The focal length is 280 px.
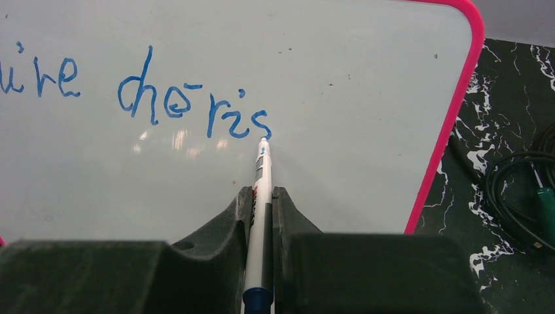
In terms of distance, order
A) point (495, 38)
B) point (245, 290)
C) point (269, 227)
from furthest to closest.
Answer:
point (495, 38), point (269, 227), point (245, 290)

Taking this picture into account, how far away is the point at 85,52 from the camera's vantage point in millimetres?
213

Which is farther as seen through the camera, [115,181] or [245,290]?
[115,181]

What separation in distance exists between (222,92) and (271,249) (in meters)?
0.13

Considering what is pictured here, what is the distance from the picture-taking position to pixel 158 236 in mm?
254

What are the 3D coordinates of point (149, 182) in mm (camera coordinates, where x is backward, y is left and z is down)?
(-238, 108, 19)

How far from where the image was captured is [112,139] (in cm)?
23.3

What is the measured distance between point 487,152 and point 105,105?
47.6 cm

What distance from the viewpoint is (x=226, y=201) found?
225 mm

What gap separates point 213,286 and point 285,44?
0.16m

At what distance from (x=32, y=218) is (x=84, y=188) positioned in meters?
0.09

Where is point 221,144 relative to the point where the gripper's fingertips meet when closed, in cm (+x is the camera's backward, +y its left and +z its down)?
(-6.2, 3.4, -2.9)

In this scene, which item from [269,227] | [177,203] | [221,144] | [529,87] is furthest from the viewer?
[529,87]

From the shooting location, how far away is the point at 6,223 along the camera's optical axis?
296 mm

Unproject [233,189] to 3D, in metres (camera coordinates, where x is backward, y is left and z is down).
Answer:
(-0.221, 0.034, 0.023)

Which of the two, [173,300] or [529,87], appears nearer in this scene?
[173,300]

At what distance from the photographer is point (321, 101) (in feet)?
0.60

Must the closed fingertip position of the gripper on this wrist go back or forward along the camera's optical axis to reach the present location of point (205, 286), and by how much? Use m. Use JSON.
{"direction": "back", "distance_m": 0.097}

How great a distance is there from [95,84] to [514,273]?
466 millimetres

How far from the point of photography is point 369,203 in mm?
198

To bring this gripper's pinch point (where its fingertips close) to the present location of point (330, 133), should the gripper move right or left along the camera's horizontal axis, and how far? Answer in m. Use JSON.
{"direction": "right", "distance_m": 0.043}

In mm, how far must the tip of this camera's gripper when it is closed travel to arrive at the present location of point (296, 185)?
61

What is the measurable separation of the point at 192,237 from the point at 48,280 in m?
0.05

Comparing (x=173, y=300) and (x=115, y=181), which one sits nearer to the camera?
(x=173, y=300)

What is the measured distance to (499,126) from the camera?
426mm

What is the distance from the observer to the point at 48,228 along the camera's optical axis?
0.934ft

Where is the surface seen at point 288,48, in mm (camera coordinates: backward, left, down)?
(-176, -7, -70)
